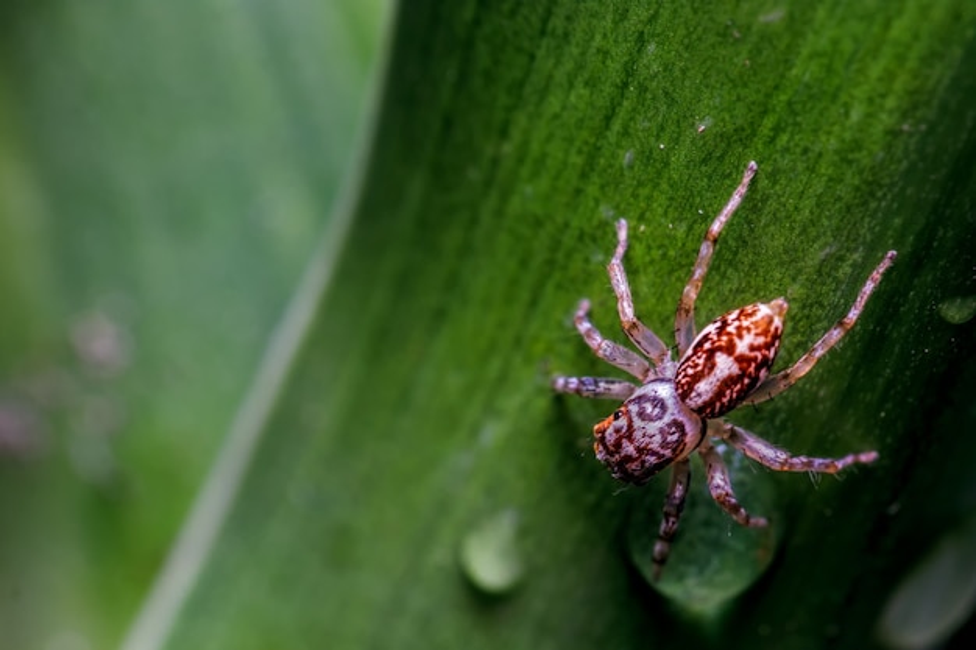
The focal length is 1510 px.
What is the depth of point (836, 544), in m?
0.04
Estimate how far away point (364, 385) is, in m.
0.05
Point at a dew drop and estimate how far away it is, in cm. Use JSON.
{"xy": [708, 543], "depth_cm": 4.8}
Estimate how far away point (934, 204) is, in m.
0.04
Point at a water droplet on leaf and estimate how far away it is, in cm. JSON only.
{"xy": [493, 554], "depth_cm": 5.0}
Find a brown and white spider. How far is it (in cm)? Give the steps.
Pixel: (699, 387)
Opposite edges: (655, 577), (755, 166)
Size in the image = √((755 - 655)² + (577 - 166)²) = 423 px
Physical size ≈ 1.5 cm
Depth = focal length · physical size / size in the image = 1510 · 1.5 / 423 = 5.4 cm
